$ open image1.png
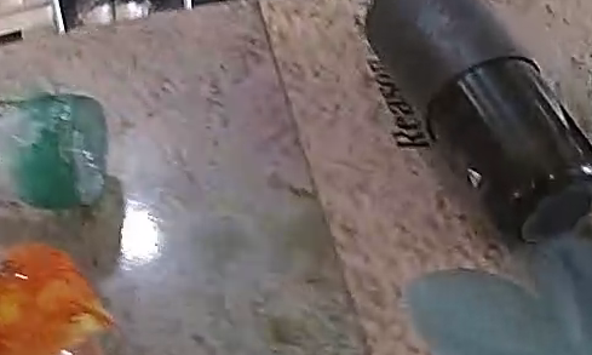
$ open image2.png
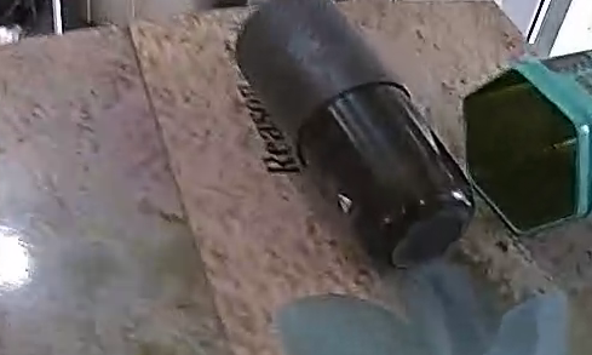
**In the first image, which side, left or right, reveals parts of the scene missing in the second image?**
left

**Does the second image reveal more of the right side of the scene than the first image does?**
yes

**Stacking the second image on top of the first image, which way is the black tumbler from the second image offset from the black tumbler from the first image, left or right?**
left

